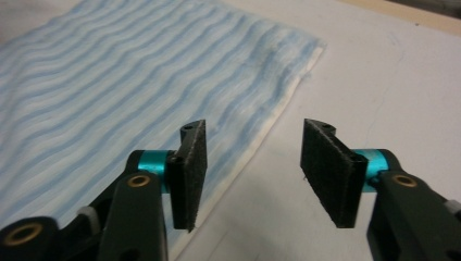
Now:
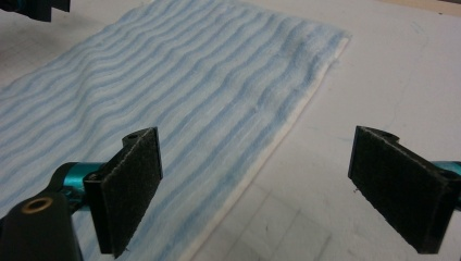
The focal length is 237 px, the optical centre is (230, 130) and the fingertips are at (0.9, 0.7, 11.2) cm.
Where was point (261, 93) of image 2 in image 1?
[223, 111]
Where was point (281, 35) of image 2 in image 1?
[250, 40]
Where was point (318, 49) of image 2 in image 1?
[289, 60]
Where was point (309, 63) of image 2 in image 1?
[279, 76]
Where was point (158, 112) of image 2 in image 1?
[102, 131]
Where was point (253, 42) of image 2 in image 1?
[220, 48]
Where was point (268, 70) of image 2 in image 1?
[233, 82]
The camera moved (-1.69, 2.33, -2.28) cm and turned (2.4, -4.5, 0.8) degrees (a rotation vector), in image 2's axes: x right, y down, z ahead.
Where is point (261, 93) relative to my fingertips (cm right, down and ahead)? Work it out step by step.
In image 1: (223, 111)
Lens distortion: small
With the camera's turn undone = (223, 111) rotated by (-2.4, 4.5, -0.8) degrees = (241, 121)
Parallax in y = 121 − 93 = 28 px
Pixels from centre = 121 − 130 = -9 px
Depth = (focal length × move down − pixels from centre × move ahead) / parallax = (237 × 2.33 − (-9) × (-2.28)) / 28 = (552.21 − 20.52) / 28 = 531.69 / 28 = 19.0 cm
Right of the camera = (x − centre x) × depth / focal length = (261 − 230) × 19.0 / 237 = 2.5 cm
Down from the camera = (y − centre y) × depth / focal length = (93 − 130) × 19.0 / 237 = -3.0 cm
From the fingertips = (right, down, depth) − fingertips = (2.5, -3.0, 19.0) − (0.9, 0.7, 11.2) = (1.6, -3.7, 7.8) cm
Would closing now pinch that exact spot? no
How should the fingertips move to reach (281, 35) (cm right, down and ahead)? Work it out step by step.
In image 1: (250, 40)
Lens distortion: small
With the camera's turn undone = (250, 40) rotated by (-2.4, 4.5, -0.8) degrees = (267, 50)
Parallax in y = 50 − 35 = 15 px
Pixels from centre = 50 − 130 = -80 px
Depth = (focal length × move down − pixels from centre × move ahead) / parallax = (237 × 2.33 − (-80) × (-2.28)) / 15 = (552.21 − 182.4) / 15 = 369.81 / 15 = 24.7 cm
Right of the camera = (x − centre x) × depth / focal length = (281 − 230) × 24.7 / 237 = 5.3 cm
Down from the camera = (y − centre y) × depth / focal length = (35 − 130) × 24.7 / 237 = -9.9 cm
From the fingertips = (right, down, depth) − fingertips = (5.3, -9.9, 24.7) − (0.9, 0.7, 11.2) = (4.4, -10.6, 13.5) cm
Would closing now pinch that exact spot? no
